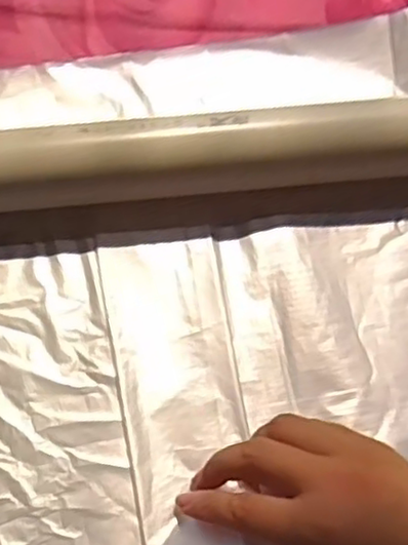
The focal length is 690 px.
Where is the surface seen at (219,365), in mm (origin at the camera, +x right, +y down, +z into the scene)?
(8, 48, 353)

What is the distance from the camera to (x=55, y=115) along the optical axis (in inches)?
15.68

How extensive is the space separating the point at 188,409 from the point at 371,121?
0.556ft

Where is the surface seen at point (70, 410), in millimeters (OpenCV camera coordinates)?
(-67, 69, 339)

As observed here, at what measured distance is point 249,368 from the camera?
1.165 ft

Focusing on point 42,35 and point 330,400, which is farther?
point 42,35

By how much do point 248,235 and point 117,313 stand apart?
8.2cm

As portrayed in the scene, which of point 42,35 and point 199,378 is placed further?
point 42,35

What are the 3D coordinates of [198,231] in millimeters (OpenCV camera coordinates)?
(-4, -20, 379)

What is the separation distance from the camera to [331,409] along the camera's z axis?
0.351 meters

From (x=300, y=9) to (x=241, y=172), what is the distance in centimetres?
12.2

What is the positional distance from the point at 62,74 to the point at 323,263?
177 mm

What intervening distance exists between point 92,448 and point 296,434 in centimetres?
10.3

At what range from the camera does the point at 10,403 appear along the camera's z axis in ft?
1.107

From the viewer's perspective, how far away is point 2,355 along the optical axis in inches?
13.64

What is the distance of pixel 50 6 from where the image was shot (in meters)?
0.425

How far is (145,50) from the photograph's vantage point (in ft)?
1.372

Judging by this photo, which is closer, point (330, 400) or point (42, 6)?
point (330, 400)

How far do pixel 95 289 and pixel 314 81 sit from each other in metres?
0.170

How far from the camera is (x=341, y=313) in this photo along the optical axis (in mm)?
371

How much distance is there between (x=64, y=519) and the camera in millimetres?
317
